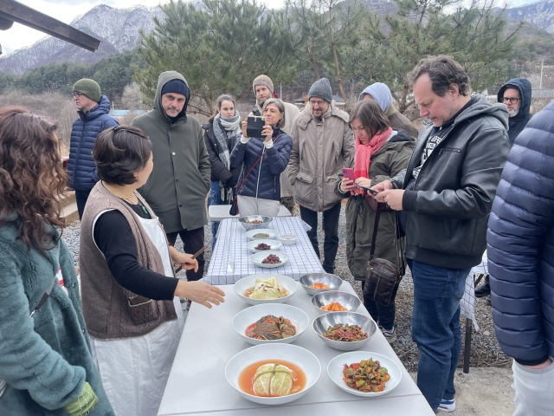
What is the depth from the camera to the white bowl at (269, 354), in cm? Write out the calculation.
Edges: (224, 372), (321, 372)
Actual size parallel to the image plane ≈ 34.1 cm
Size in pixels = 321 − 224 = 97 px
Focal length ≈ 360 px
Distance = focal length × actual size / size in pixels = 360 × 34.1 / 97 = 126.6 cm
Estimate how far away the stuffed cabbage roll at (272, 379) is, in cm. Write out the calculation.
Edges: (252, 380), (292, 380)
Actual size parallel to the image plane ≈ 12.9 cm
Size in pixels = 292 − 252 = 40 px
Distance = focal length × actual size / size in pixels = 360 × 12.9 / 40 = 116.1 cm
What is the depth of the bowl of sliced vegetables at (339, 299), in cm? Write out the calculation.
Edges: (312, 303), (359, 300)
Actual size parallel to the image plane ≈ 22.7 cm
Size in pixels = √((359 − 312)² + (303 − 300)²) = 47 px
Distance = focal length × actual size / size in pixels = 360 × 22.7 / 47 = 173.9 cm
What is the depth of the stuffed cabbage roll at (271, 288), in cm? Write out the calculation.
Edges: (249, 296), (288, 291)
Actual size parallel to the image plane ≈ 19.6 cm
Size in pixels = √((288 − 249)² + (296 − 291)²) = 39 px
Distance = focal length × actual size / size in pixels = 360 × 19.6 / 39 = 180.9 cm
